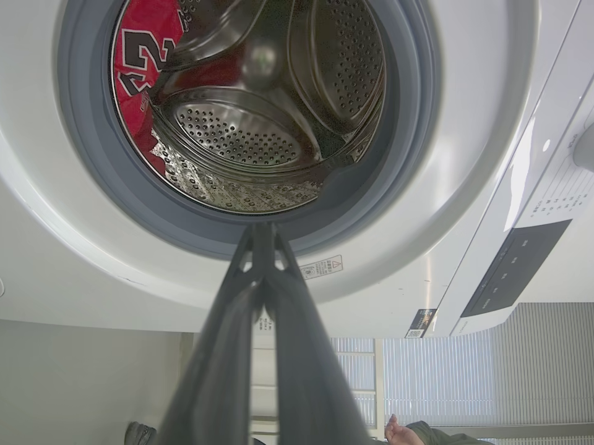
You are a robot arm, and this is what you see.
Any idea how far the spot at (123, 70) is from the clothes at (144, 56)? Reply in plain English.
They're about 32 millimetres apart.
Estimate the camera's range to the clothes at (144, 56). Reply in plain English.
Looks like 350 millimetres.
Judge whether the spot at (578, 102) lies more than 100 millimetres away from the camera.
yes
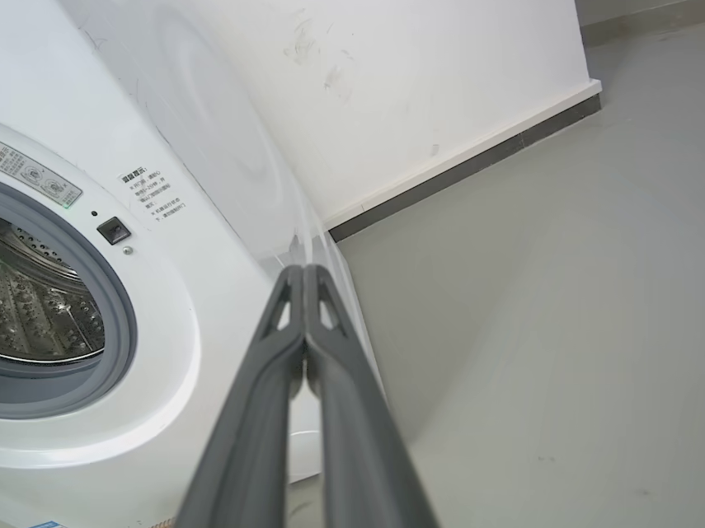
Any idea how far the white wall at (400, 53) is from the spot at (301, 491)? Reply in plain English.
They're about 835 millimetres apart.
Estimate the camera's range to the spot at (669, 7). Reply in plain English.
Looks like 1124 millimetres.
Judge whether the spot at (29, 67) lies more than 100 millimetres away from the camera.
yes
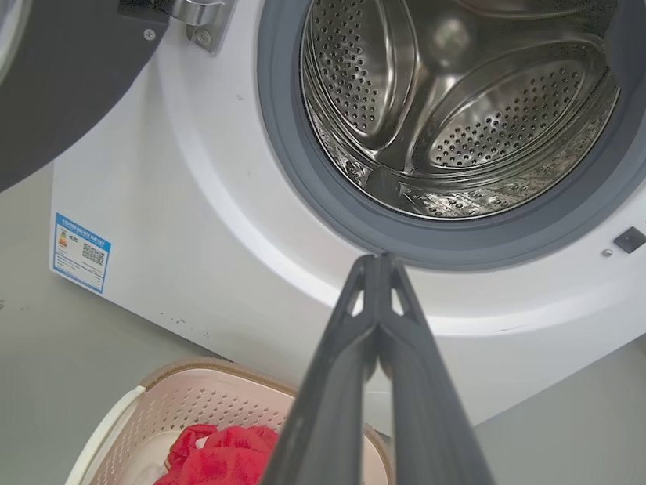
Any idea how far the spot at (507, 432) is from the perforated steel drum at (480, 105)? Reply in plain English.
They're about 648 millimetres apart.
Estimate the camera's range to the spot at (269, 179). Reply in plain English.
Looks like 393 millimetres.
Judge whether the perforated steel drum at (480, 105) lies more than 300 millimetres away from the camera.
yes
